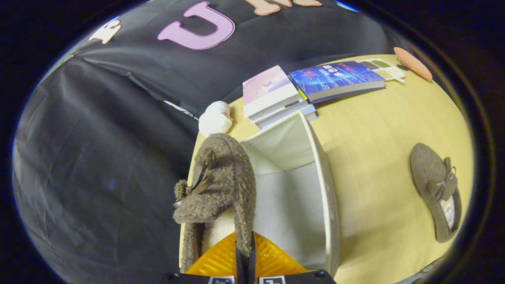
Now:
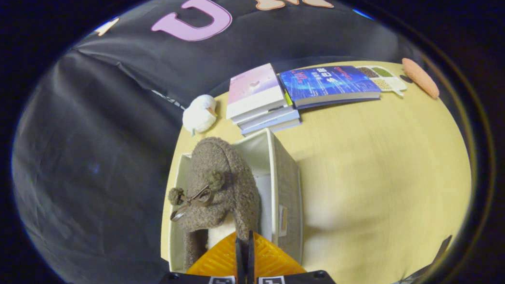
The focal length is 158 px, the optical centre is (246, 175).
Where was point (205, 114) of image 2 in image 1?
[221, 119]
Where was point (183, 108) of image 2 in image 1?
[197, 118]
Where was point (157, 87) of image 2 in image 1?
[169, 98]
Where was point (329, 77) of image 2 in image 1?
[335, 72]
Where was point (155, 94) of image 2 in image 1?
[168, 104]
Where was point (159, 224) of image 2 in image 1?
[177, 236]
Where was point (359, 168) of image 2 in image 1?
[382, 153]
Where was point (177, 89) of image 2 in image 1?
[189, 99]
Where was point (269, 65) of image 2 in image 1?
[277, 67]
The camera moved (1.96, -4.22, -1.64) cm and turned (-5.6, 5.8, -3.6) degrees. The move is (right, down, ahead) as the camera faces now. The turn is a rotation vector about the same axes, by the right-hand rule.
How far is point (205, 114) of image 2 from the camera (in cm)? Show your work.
Same point in image 1: (221, 119)
Lens distortion: too large to triangulate
Depth: about 49.8 cm
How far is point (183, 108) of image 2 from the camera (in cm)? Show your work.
Same point in image 1: (197, 118)
Lens distortion: too large to triangulate
Depth: about 82.4 cm
